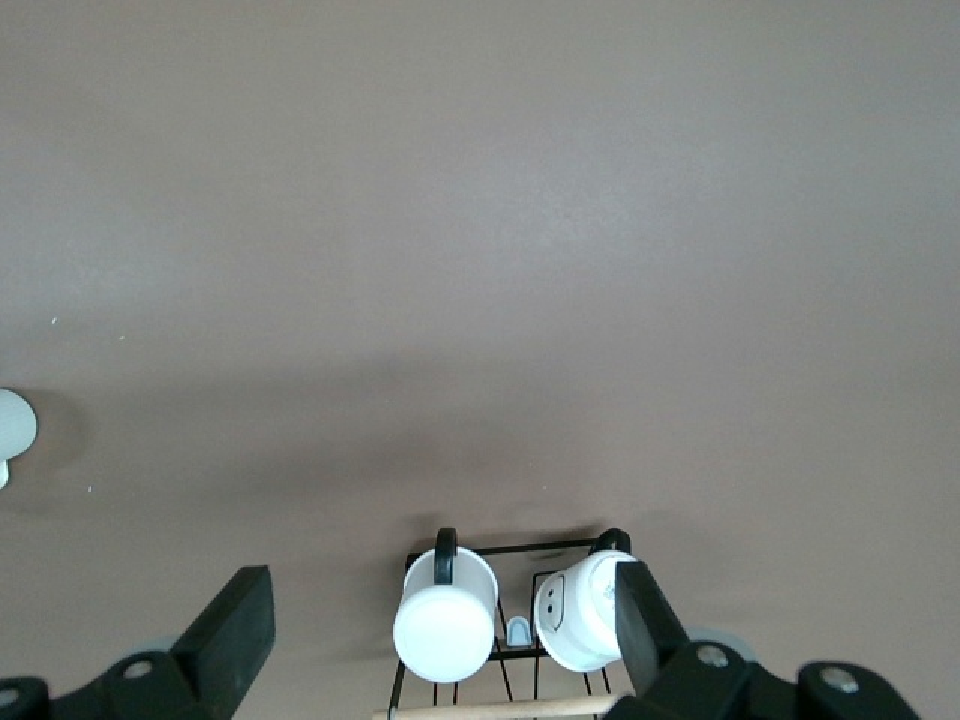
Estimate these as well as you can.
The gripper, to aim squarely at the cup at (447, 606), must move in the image down.
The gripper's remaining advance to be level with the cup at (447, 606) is 12.2 inches.
